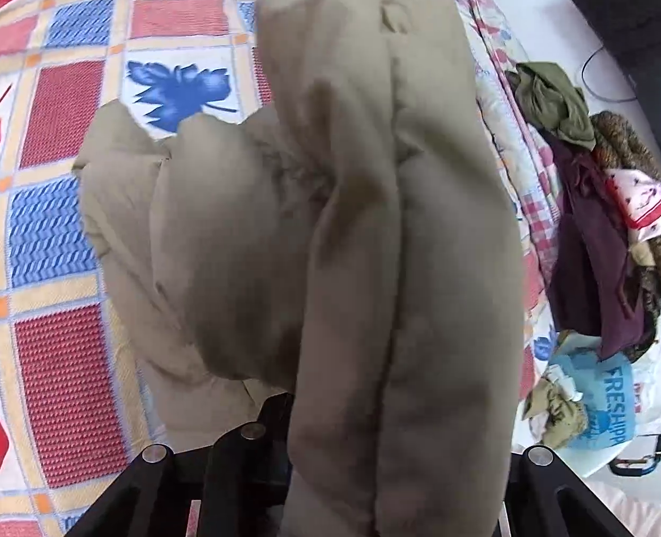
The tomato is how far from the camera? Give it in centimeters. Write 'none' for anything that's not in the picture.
none
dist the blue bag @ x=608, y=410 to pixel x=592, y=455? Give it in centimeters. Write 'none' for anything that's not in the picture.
16.6
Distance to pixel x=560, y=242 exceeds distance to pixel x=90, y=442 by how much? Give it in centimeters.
36.5
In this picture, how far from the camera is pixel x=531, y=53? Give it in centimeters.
76.0
